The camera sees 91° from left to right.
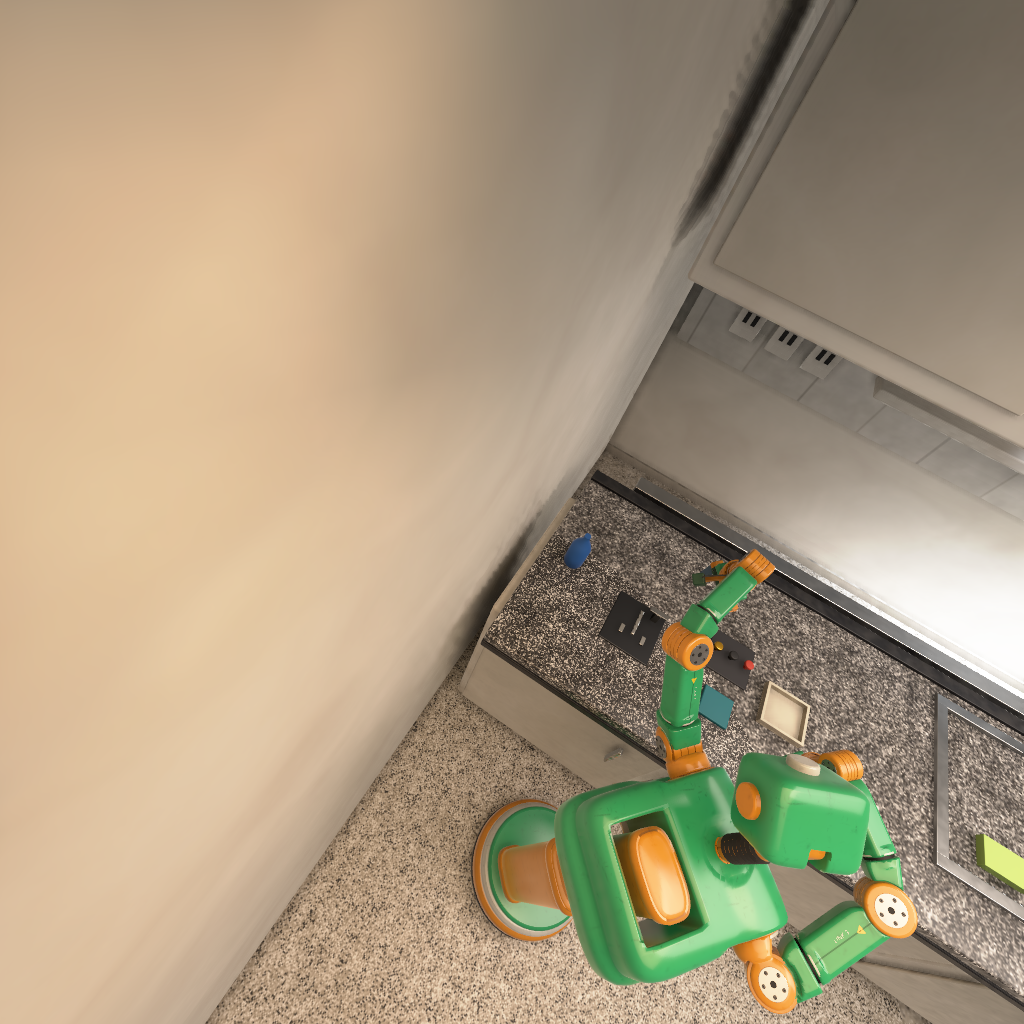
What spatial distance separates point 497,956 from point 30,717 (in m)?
2.039

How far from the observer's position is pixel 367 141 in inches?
9.94

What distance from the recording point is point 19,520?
0.667 feet

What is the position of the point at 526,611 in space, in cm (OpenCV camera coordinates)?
(4.2, 29.0, 146.5)

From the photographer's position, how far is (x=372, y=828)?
185.0cm

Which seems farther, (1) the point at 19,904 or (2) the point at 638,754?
(2) the point at 638,754

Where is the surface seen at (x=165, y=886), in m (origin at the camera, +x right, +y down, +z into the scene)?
(-0.398, 0.430, 0.577)

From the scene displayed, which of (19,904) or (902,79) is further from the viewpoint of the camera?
(902,79)

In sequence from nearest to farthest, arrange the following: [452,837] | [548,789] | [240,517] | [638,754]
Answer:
1. [240,517]
2. [638,754]
3. [452,837]
4. [548,789]

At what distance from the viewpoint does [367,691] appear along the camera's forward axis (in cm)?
95.8

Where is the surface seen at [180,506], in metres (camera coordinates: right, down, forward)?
(-0.182, -0.003, 0.276)

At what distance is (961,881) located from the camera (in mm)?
1282

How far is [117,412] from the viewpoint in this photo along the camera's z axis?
21.5cm

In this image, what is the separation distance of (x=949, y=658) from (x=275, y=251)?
2201 mm

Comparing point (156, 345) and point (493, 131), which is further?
point (493, 131)

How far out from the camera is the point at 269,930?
163.3 cm

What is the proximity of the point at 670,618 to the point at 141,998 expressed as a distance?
1376 millimetres

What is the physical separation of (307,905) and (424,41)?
2218mm

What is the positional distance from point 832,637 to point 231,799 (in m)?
1.736

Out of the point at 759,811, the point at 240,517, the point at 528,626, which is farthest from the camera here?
the point at 528,626

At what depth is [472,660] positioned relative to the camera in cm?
185.6

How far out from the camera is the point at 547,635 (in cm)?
143.6

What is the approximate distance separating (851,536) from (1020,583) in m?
0.732
